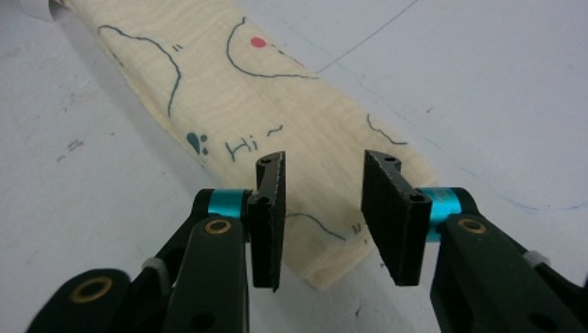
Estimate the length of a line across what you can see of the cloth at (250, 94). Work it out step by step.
Physical size ≈ 6.2 cm
Edge pixels: (189, 150), (291, 58)
Size in pixels = √((291 - 189)² + (150 - 58)²) = 137 px
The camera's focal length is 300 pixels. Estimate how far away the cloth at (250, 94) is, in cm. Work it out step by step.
Distance from the camera = focal length · physical size / size in pixels = 300 · 6.2 / 137 = 13.6 cm
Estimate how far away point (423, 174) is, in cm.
10.1
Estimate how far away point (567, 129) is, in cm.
13.6
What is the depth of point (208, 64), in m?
0.142
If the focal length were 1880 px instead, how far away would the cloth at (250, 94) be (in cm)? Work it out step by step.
Distance from the camera = focal length · physical size / size in pixels = 1880 · 6.2 / 137 = 85.1 cm
